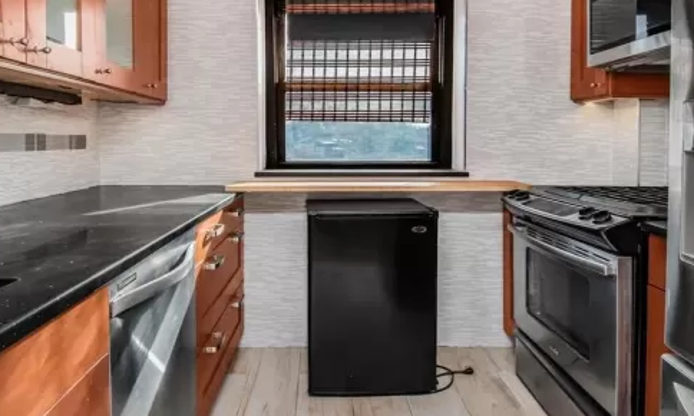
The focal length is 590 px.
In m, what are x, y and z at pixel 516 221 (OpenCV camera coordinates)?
(0.79, 0.06, 2.82)

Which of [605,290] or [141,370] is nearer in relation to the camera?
[141,370]

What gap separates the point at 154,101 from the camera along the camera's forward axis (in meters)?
2.81

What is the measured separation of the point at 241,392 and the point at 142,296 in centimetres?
143

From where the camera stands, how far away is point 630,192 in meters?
2.71

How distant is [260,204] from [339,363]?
973 mm

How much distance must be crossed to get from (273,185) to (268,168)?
386 mm

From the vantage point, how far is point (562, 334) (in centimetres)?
238

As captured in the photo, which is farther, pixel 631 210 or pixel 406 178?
pixel 406 178

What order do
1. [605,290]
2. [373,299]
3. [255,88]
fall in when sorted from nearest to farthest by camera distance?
[605,290] → [373,299] → [255,88]

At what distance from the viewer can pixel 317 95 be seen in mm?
3169

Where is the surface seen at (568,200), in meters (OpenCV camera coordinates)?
(0.92, -0.04, 2.53)

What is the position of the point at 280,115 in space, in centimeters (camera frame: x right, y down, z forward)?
(-37, -51, 320)

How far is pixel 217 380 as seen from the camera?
7.91ft

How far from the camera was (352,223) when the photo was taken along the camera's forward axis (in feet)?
8.39

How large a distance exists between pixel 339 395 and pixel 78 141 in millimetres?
1691

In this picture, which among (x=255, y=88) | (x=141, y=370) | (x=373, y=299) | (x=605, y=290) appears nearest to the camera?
(x=141, y=370)

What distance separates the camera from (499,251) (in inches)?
128

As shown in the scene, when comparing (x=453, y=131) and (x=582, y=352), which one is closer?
(x=582, y=352)

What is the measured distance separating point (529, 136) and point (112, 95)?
2.12 metres

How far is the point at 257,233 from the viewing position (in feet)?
10.3

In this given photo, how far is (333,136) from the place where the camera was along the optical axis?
3260mm

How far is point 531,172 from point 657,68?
2.74ft
